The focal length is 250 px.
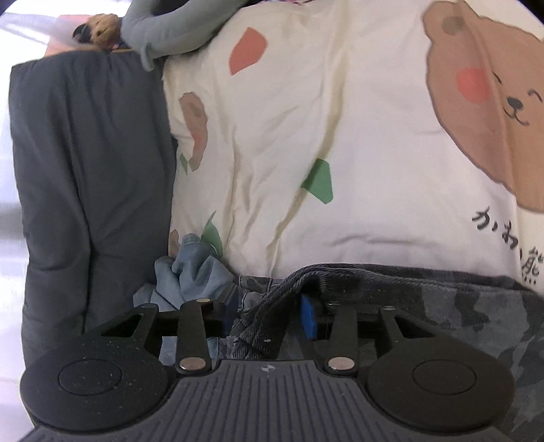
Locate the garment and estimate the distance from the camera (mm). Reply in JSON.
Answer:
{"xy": [442, 306], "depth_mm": 129}

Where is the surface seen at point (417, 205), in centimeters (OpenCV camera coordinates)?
(11.3, -2.0, 17.0)

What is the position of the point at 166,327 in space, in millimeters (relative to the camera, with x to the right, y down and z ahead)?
(-39, 36, 84)

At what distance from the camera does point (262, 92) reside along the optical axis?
286 millimetres

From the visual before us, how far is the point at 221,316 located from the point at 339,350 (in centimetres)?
4.8

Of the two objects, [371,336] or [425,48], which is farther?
[425,48]

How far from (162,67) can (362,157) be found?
1.406ft

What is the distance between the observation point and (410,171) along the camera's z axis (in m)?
0.173

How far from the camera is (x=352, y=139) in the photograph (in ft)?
0.703

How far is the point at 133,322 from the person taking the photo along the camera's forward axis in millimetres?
77

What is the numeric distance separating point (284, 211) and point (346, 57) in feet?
0.612

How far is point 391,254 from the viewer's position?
18.7cm

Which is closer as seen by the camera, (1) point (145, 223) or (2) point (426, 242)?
(2) point (426, 242)

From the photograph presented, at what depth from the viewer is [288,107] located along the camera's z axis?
26.5 cm

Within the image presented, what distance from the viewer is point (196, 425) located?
0.036 m

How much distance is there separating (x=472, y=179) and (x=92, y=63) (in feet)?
1.897

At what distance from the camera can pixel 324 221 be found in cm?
23.8

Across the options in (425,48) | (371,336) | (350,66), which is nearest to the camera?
(371,336)
